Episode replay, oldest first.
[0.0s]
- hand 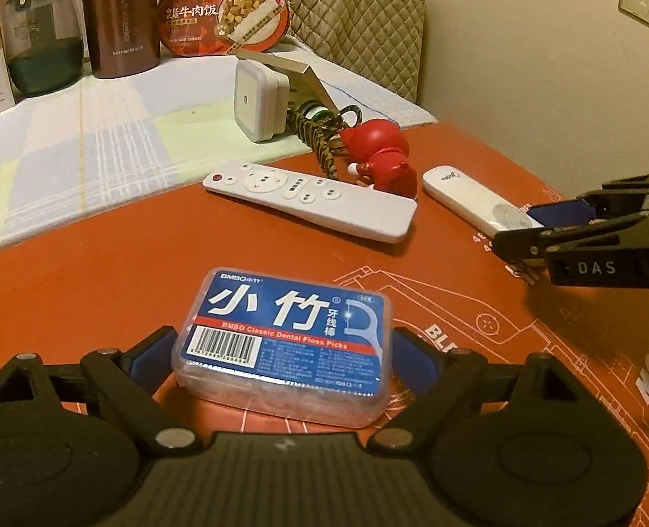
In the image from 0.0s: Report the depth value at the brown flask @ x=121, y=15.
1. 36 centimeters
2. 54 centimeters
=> 1
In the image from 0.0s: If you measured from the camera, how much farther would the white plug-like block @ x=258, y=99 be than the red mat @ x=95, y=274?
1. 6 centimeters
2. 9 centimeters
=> 2
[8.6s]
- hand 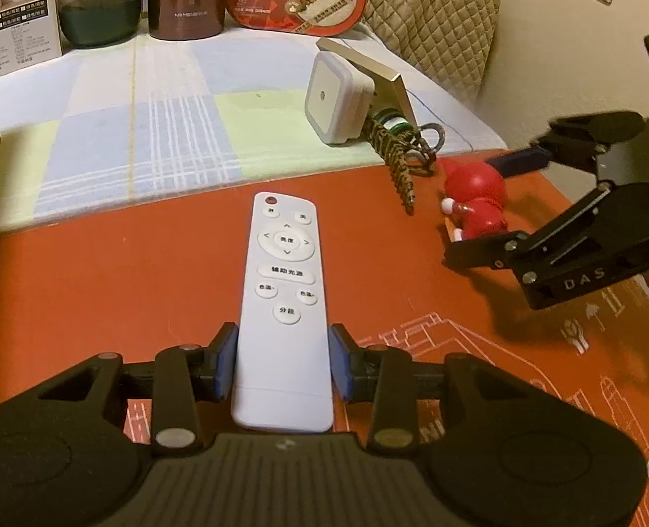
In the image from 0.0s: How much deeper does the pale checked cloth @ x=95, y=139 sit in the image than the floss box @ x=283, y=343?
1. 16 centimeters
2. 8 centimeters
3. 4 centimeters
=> 1
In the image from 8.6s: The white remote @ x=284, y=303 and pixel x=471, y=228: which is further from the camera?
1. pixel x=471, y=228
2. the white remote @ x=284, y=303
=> 1
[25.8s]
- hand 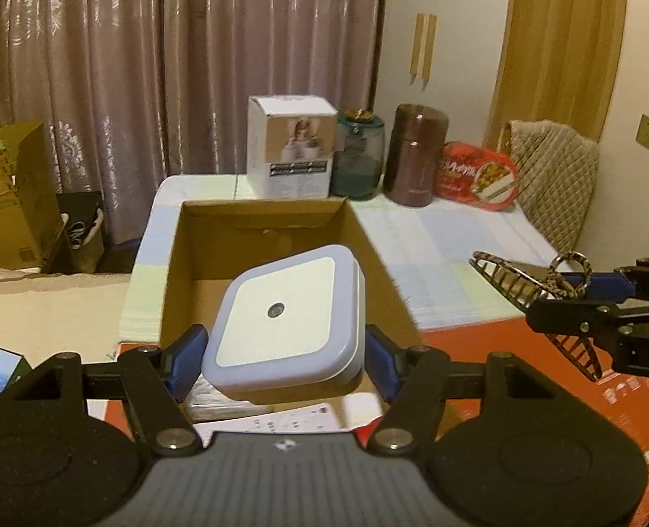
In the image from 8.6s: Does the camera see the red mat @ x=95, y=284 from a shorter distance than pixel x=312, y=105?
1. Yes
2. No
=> 1
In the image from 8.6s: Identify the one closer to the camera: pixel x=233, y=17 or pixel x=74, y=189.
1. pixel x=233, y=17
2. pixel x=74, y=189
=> 2
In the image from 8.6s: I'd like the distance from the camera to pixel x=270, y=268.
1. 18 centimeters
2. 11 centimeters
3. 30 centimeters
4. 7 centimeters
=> 1
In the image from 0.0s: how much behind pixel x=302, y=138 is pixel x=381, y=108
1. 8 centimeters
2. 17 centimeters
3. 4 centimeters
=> 1
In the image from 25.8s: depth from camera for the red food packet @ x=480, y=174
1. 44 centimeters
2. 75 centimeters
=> 2
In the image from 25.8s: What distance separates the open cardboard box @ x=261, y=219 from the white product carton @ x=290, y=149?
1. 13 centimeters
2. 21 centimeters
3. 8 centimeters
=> 2
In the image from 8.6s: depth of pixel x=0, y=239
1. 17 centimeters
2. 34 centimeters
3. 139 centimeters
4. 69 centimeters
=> 1
